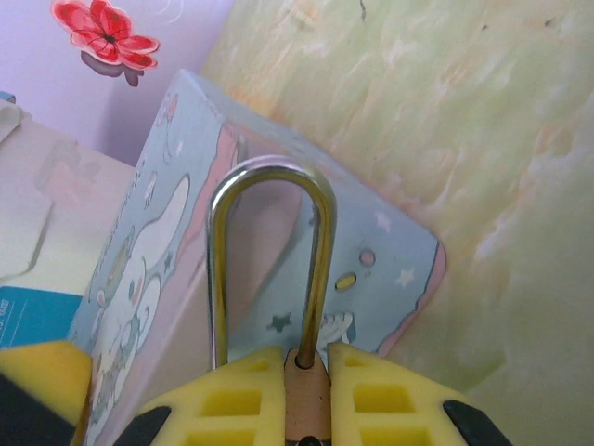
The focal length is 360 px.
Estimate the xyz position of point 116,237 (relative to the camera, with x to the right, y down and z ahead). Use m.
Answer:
(-0.088, 0.007, 0.173)

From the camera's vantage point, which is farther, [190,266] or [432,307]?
[432,307]

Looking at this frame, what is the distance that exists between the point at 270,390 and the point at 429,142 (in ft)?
0.337

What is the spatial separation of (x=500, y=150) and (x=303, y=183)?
0.072m

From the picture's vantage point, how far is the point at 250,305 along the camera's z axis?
3.46 inches

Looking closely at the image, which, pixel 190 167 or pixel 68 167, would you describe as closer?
pixel 190 167

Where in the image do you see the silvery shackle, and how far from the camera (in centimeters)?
[270, 174], 7.0 centimeters

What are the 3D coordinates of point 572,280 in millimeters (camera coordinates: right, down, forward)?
(64, 13, 85)

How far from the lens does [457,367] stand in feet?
0.330

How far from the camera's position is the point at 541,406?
0.082 metres

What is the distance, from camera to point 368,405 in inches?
2.75

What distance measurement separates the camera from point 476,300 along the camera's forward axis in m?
0.102

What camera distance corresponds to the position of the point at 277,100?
251 millimetres

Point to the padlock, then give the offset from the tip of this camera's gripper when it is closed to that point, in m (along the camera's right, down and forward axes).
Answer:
(306, 409), offset (0.000, 0.004, -0.015)

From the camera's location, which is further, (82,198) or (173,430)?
(82,198)

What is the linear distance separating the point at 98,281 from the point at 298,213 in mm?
144

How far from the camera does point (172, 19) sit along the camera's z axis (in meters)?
0.454

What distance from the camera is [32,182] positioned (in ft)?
0.831

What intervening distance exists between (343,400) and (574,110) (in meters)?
0.095
